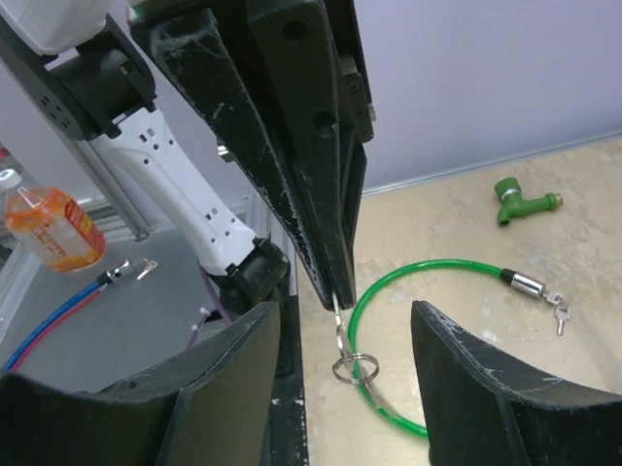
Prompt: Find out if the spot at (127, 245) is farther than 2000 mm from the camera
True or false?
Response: false

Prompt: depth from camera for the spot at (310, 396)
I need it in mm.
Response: Maybe 532 mm.

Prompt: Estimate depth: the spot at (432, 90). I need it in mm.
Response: Maybe 712 mm.

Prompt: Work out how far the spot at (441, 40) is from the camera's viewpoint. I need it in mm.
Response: It's 656 mm away.

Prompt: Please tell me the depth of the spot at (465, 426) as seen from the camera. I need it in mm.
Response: Looks like 72 mm.

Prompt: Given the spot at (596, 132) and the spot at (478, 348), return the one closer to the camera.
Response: The nearer one is the spot at (478, 348).

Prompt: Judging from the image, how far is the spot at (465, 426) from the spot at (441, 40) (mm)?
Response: Somewhere around 700 mm.

